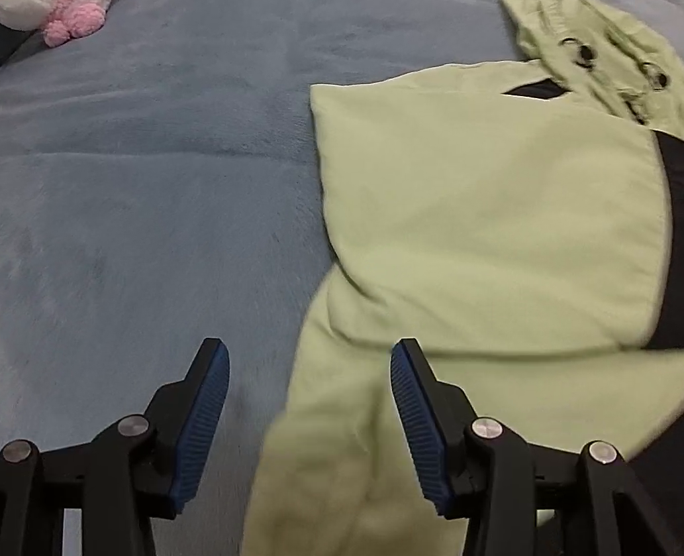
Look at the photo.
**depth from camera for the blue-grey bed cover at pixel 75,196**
The blue-grey bed cover at pixel 75,196 appears at a camera distance of 237 millimeters.

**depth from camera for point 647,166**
Point 647,166 appears at a camera distance of 237 millimeters.

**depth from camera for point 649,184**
Point 649,184 appears at a camera distance of 227 millimeters.

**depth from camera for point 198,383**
Point 198,383 appears at a camera distance of 94 millimeters.

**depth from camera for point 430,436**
Point 430,436 appears at a camera distance of 83 millimeters.

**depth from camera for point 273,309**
Point 273,309 appears at a camera distance of 195 millimeters.

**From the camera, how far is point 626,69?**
Seen from the camera, point 626,69 lies at a depth of 312 millimeters.

